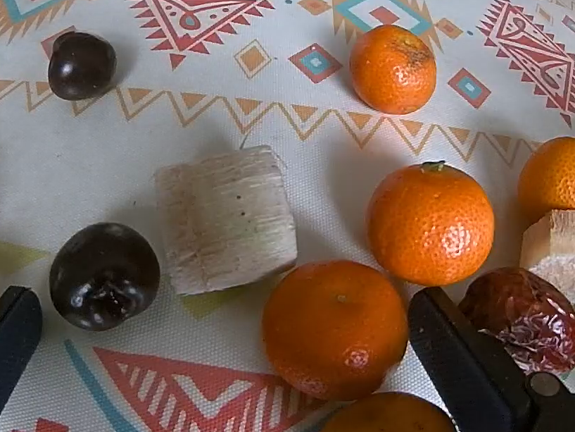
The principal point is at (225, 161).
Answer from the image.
pos of the pale cut chunk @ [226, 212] relative to cam, x right, y down, z forward, in inches
Answer: (0.0, 0.4, 3.8)
Report x, y, z in inches for the red date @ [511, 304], relative to the camera, with axes x right, y down, z forward.
Answer: (2.8, 1.4, 3.5)
